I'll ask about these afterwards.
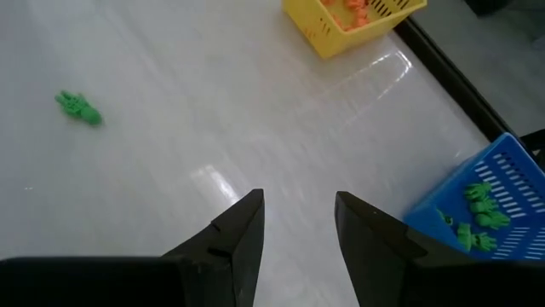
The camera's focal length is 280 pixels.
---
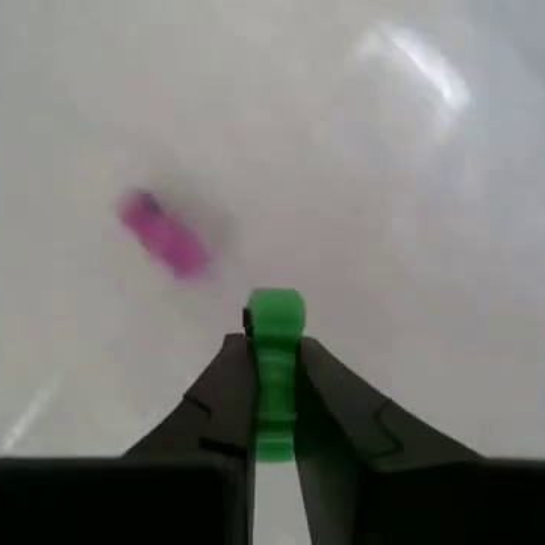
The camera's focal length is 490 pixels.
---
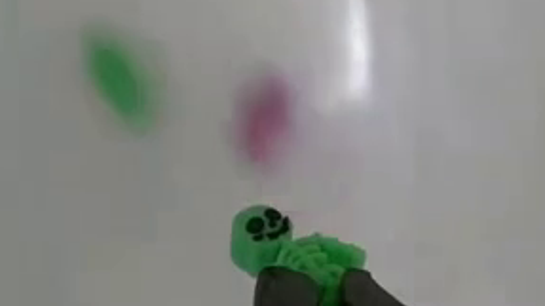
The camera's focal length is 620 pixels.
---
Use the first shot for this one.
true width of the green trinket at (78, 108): 0.7 inches.
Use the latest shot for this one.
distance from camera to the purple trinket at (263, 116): 9.5 inches.
